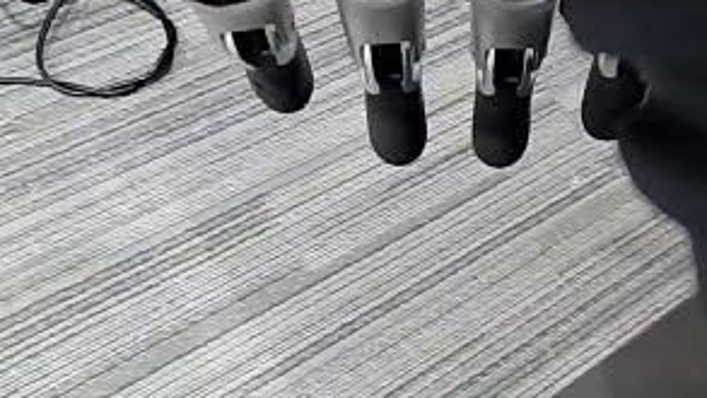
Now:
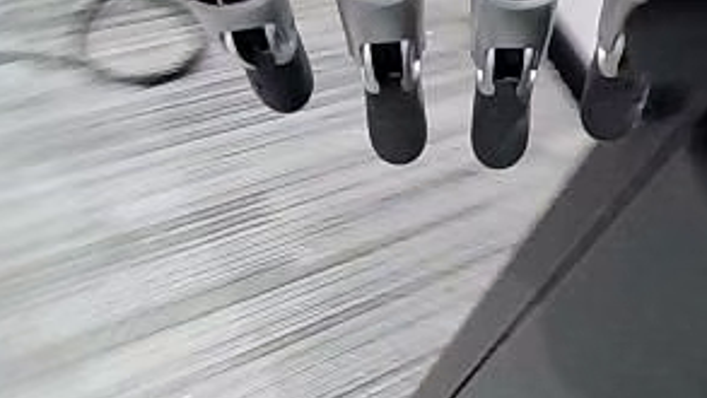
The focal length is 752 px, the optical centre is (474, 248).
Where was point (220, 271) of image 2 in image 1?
[227, 288]
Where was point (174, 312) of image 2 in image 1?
[185, 339]
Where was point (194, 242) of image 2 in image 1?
[196, 260]
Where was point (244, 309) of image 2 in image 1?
[257, 326]
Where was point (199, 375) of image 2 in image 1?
out of view
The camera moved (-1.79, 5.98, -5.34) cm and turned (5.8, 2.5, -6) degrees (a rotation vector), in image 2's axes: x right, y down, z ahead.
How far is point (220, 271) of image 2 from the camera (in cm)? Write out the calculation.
Match in image 1: (227, 288)
Lens distortion: small
Without the rotation = (227, 288) rotated by (-5.8, -2.5, 6) degrees = (181, 338)
Parallax in y = 338 − 271 = 67 px
Pixels from centre = 338 − 248 = 90 px
Depth = (focal length × move down − pixels from centre × move ahead) ÷ parallax = (752 × 5.98 − 90 × (-5.34)) ÷ 67 = (4496.96 − (-480.6)) ÷ 67 = 4977.56 ÷ 67 = 74.3 cm
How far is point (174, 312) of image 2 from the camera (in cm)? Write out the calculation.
Match in image 1: (185, 339)
Lens distortion: small
Without the rotation = (185, 339) rotated by (-5.8, -2.5, 6) degrees = (129, 386)
Parallax in y = 386 − 312 = 74 px
Pixels from centre = 386 − 248 = 138 px
Depth = (focal length × move down − pixels from centre × move ahead) ÷ parallax = (752 × 5.98 − 138 × (-5.34)) ÷ 74 = (4496.96 − (-736.92)) ÷ 74 = 5233.88 ÷ 74 = 70.7 cm
